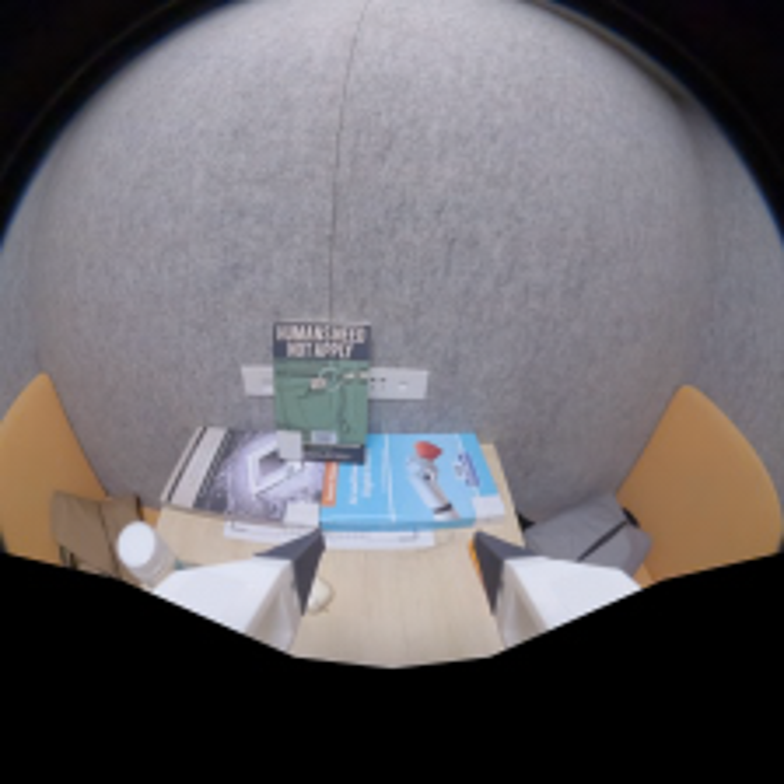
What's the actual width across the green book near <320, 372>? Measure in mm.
134
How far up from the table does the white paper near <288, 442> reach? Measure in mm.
67
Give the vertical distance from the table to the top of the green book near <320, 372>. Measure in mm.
219
